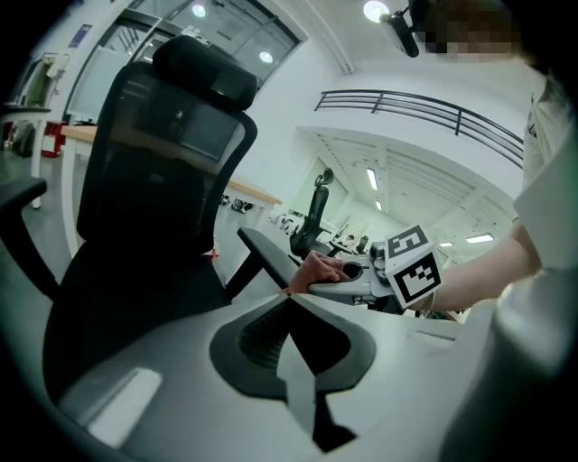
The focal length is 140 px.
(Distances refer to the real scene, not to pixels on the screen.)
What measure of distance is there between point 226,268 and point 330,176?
1276 mm

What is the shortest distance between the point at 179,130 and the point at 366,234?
6400 millimetres

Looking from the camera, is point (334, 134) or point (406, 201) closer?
point (334, 134)

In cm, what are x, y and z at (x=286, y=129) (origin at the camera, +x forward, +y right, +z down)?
(277.6, -4.5, -234.8)

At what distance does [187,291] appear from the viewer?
34.4 centimetres

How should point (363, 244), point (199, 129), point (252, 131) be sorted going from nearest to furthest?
point (199, 129)
point (252, 131)
point (363, 244)

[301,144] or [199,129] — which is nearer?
[199,129]

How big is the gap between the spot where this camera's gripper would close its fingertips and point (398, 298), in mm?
122

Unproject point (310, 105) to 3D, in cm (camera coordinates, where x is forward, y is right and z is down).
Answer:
(268.2, 53.5, -310.9)

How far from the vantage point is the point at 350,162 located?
375.6 centimetres

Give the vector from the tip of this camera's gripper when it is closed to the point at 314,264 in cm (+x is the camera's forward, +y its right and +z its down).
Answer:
(9.6, 3.2, 0.1)

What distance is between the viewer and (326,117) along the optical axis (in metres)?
2.409

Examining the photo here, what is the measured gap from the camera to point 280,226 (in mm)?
3900

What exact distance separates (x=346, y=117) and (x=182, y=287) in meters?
3.294

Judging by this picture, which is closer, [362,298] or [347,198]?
[362,298]

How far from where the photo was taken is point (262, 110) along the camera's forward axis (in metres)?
2.237

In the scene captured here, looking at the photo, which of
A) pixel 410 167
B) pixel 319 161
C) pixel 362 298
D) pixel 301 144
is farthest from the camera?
pixel 319 161

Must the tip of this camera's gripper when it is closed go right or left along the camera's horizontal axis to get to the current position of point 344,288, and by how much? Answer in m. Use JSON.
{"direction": "right", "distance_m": 0.070}

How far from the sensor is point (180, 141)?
0.297 meters

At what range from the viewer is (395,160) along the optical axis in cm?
230.1

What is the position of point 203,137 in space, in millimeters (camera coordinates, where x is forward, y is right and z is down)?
(341, -267, -291)

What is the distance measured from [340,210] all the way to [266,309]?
6.393 m

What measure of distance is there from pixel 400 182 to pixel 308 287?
4.177 m

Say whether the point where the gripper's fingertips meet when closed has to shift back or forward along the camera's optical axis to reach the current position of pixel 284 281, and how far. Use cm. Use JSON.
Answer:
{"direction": "forward", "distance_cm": 18.4}

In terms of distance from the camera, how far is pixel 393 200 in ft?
13.656

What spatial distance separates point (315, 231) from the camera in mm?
1207

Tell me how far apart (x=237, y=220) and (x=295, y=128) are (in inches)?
103.00
